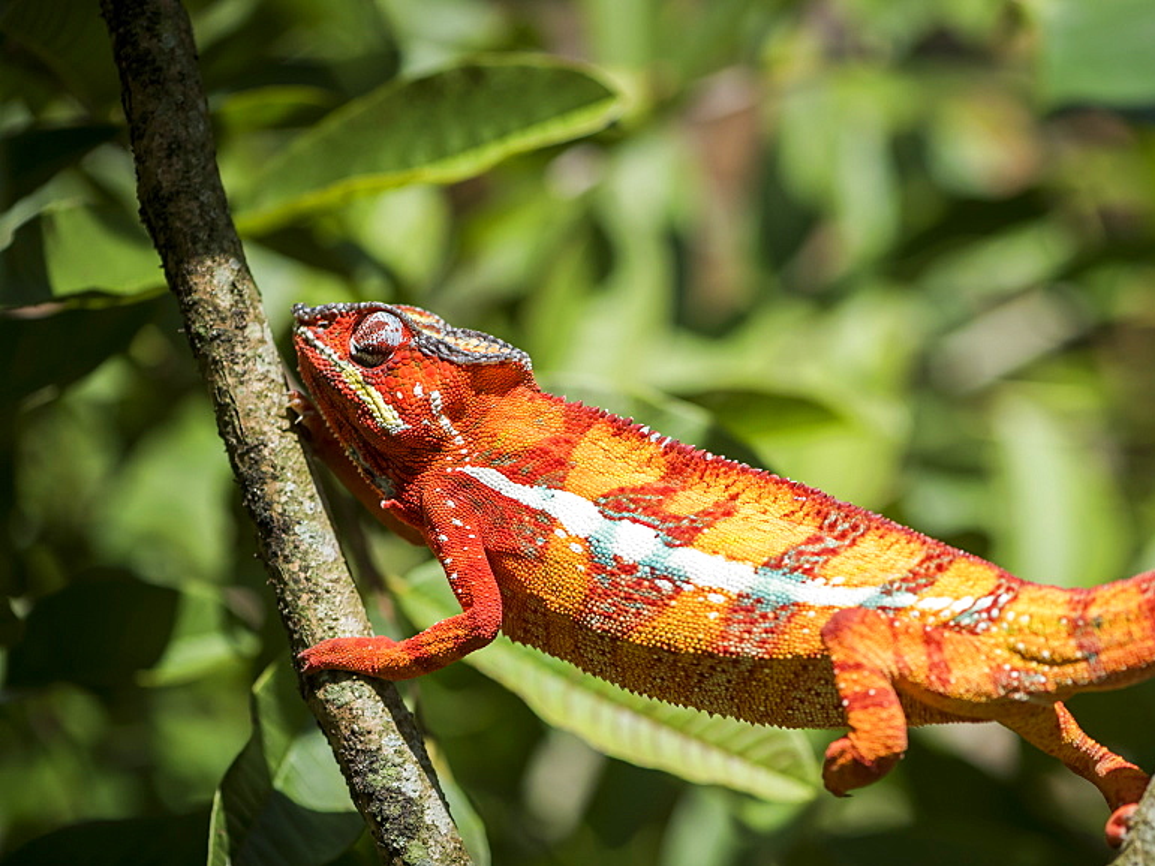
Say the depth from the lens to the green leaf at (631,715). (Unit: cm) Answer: around 47.2 centimetres
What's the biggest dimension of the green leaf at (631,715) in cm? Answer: around 10.5 centimetres
